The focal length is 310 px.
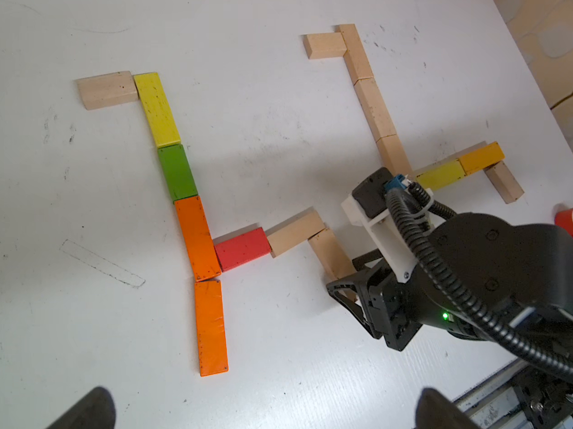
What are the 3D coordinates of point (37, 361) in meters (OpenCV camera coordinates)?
(-0.233, 0.129, 0.261)

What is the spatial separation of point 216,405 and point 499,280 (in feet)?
0.887

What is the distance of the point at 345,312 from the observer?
1.211ft

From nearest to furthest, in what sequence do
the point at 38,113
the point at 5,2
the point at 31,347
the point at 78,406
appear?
1. the point at 78,406
2. the point at 31,347
3. the point at 38,113
4. the point at 5,2

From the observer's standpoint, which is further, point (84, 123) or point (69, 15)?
point (69, 15)

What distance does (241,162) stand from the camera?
38.2 cm

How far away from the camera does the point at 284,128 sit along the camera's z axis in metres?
0.415

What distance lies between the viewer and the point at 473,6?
0.617m

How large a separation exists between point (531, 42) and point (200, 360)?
0.817 metres

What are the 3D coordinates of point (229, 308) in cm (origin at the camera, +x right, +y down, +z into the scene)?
(-6.5, 9.8, 32.9)

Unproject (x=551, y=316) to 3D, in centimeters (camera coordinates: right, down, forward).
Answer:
(13.7, 5.0, 16.6)

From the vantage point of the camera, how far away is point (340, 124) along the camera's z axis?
17.54 inches

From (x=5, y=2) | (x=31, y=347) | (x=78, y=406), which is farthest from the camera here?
(x=5, y=2)

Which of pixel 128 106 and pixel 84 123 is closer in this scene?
pixel 84 123

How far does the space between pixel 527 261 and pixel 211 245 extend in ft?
0.868

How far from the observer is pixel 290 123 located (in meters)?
0.420

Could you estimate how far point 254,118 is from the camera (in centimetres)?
40.5

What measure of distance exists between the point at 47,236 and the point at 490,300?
1.234 feet

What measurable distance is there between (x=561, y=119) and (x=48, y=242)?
2.882ft

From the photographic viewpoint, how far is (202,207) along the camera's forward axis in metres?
0.339

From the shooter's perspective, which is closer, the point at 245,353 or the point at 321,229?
the point at 245,353

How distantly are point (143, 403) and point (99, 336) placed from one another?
7.5cm

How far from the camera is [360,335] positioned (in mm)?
367
